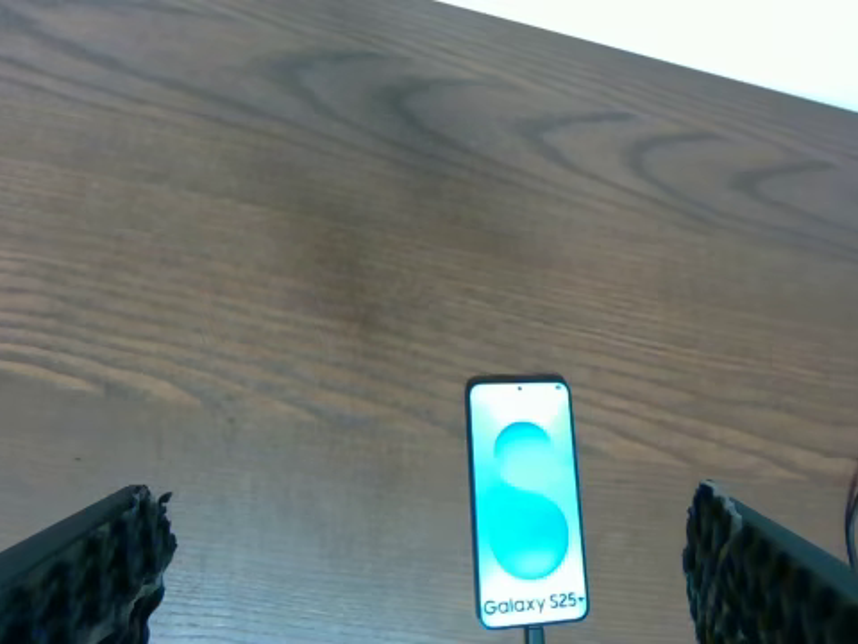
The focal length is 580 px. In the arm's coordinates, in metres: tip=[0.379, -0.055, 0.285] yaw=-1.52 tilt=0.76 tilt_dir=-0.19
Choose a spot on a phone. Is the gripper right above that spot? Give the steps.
Phone: pixel (529, 564)
Spot straight below the gripper: (328, 498)
Offset right in the image: about 0.132 m
Offset up in the image: about -0.040 m
Image right, in the arm's axes = (cos(yaw), sin(yaw)) = (cos(-1.52), sin(-1.52)) = (0.051, -0.999)
Image up, in the arm's axes = (-sin(yaw), cos(yaw)) = (0.999, 0.051)
Move = offset right * image right + offset up * image up = 0.132 * (0.051, -0.999) + (-0.040) * (0.999, 0.051) = (-0.033, -0.134) m
Goal = tip + move = (0.379, -0.055) + (-0.033, -0.134) = (0.346, -0.189) m
Distance to move = sqrt((-0.033)^2 + (-0.134)^2) = 0.138 m
Lined up (within 0.02 m)? 0.138 >= 0.02, so no
